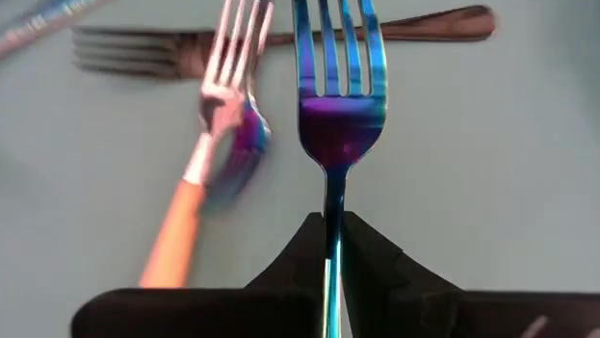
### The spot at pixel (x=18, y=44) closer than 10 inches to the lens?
yep

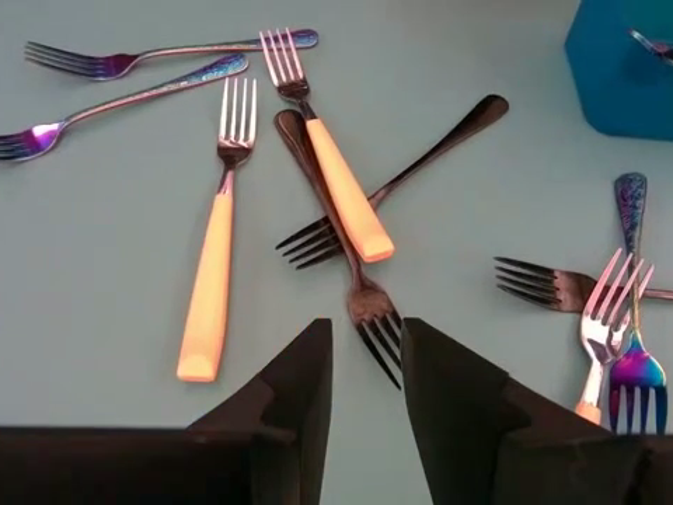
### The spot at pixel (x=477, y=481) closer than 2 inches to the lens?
nope

